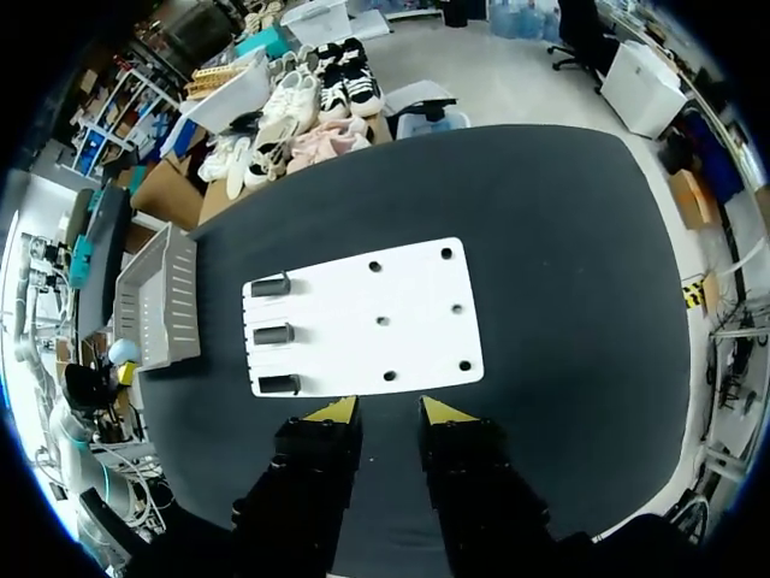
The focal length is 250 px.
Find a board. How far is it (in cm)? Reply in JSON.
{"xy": [397, 307], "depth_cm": 27.5}
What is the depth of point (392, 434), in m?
0.268
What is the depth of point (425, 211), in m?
0.290
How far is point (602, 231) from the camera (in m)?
0.240
